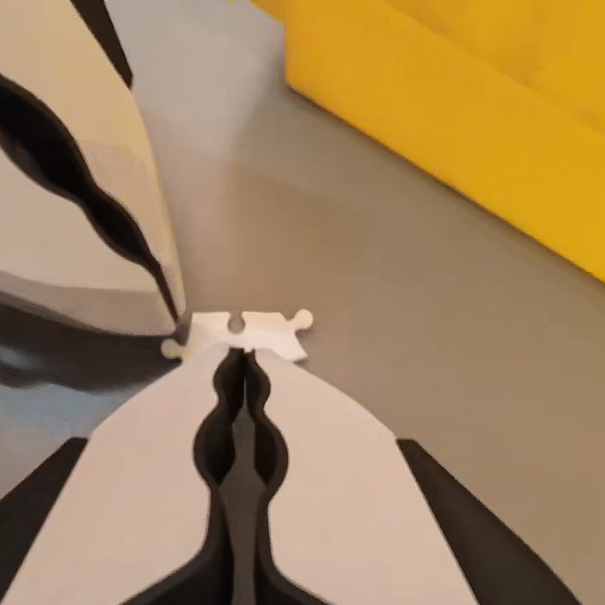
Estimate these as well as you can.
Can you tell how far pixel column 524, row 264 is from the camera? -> around 7.1 inches
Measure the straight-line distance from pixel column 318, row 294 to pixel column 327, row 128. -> around 2.3 inches
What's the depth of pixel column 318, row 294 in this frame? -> around 6.6 inches
